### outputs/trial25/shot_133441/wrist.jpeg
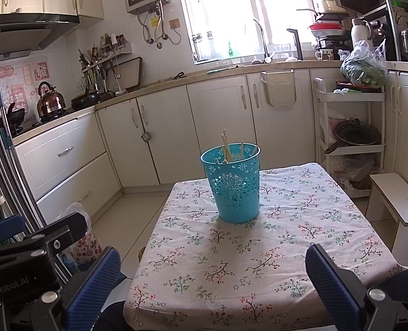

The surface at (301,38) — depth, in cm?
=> 154.1 cm.
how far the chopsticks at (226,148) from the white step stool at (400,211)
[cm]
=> 68.8 cm.
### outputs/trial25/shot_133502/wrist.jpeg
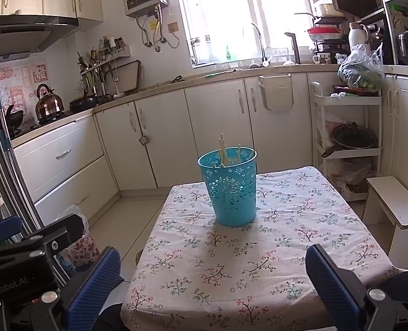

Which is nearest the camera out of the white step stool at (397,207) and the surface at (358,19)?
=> The white step stool at (397,207).
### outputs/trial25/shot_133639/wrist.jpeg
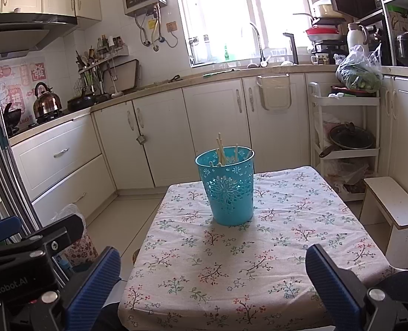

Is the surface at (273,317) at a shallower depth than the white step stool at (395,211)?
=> Yes.
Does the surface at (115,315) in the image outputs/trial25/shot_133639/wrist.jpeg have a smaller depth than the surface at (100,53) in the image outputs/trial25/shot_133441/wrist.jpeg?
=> Yes.
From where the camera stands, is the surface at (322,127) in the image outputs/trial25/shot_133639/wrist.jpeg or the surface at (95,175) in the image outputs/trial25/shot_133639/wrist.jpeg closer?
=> The surface at (322,127) in the image outputs/trial25/shot_133639/wrist.jpeg.
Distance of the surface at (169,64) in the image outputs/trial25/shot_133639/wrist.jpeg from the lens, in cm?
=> 183.0 cm.
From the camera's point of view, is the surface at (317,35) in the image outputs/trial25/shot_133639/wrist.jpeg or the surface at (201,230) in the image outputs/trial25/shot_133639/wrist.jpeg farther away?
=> The surface at (317,35) in the image outputs/trial25/shot_133639/wrist.jpeg.
